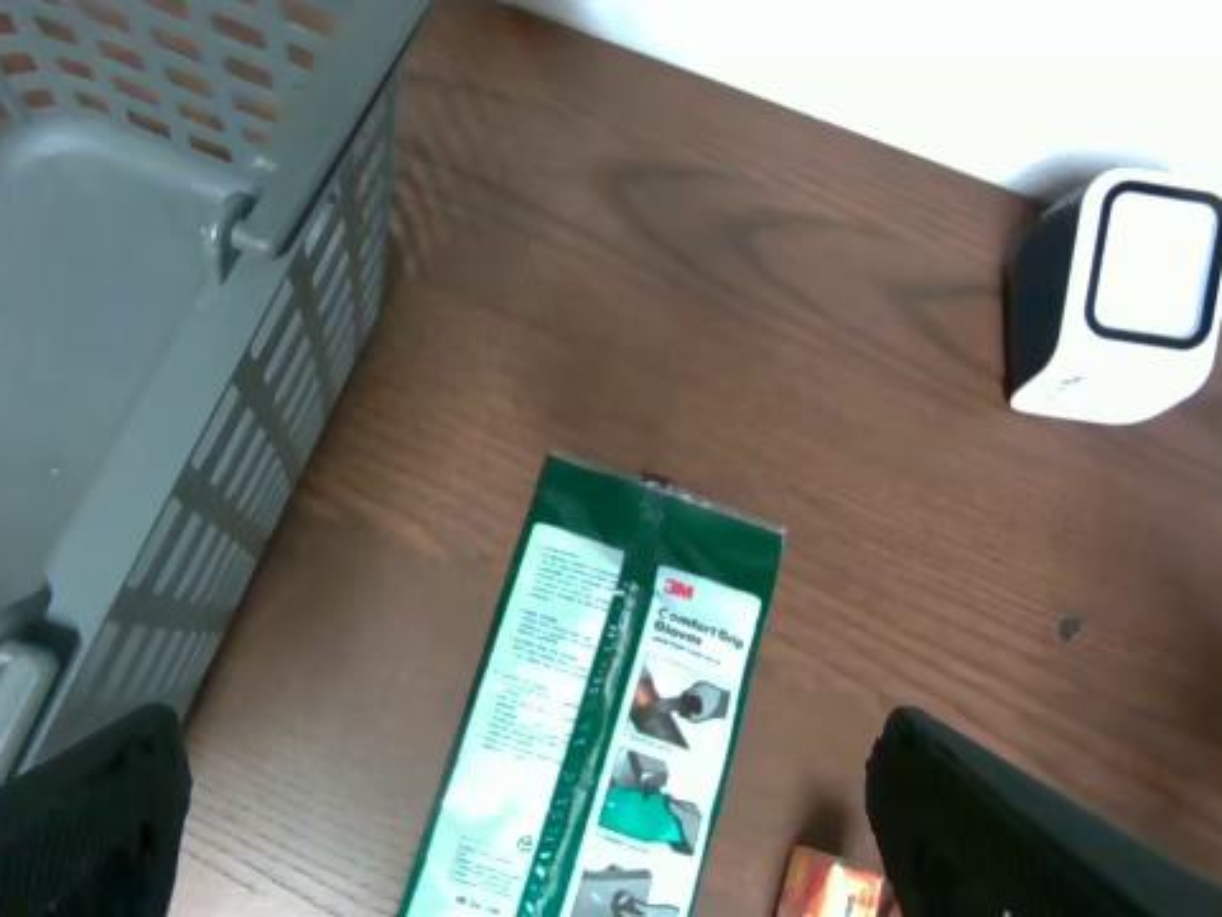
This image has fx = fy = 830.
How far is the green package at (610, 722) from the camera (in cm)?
42.0
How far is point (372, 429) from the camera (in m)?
0.457
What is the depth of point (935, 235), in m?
0.523
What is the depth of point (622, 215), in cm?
50.6
